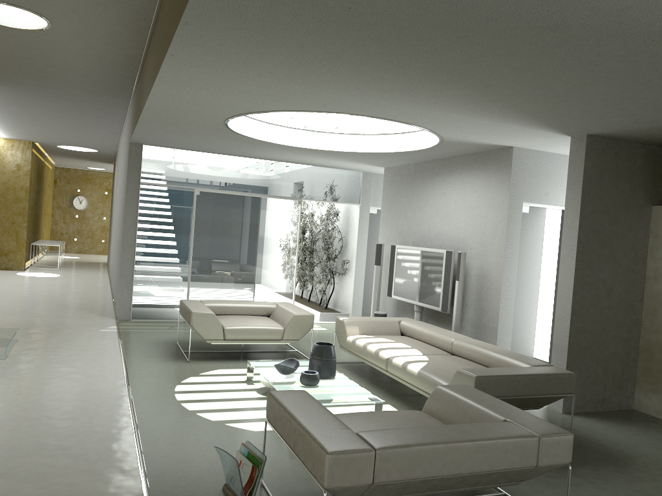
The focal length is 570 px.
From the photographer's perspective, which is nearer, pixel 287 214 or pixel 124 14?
pixel 124 14

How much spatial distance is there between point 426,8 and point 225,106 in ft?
10.1

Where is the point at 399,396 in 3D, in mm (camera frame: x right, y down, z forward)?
(684, 1480, 5693)

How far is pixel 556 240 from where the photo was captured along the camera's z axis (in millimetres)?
6966

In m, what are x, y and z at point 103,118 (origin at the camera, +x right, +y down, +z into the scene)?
(-4.08, -2.32, 10.26)

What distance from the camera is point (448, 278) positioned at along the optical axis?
7053 mm

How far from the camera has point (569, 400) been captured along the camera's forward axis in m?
5.58

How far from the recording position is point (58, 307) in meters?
9.48

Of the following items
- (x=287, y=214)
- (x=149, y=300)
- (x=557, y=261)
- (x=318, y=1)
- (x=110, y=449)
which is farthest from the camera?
(x=287, y=214)

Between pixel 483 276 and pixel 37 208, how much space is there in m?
14.5

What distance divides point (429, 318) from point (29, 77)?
6191 mm

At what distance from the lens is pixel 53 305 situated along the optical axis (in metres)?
9.58

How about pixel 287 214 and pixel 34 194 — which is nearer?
pixel 287 214

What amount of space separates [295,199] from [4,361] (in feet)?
16.5

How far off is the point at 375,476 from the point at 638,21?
8.24 ft

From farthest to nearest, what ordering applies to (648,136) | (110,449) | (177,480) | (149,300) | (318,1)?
(149,300) → (648,136) → (110,449) → (177,480) → (318,1)

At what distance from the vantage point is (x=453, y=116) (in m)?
5.15

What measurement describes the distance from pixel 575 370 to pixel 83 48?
5.97m

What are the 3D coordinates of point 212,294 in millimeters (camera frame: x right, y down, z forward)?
(-1905, 742, 9206)

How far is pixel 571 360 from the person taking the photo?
5556mm

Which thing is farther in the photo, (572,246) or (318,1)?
(572,246)

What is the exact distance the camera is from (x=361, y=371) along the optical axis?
665cm

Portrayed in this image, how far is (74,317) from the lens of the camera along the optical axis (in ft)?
28.4
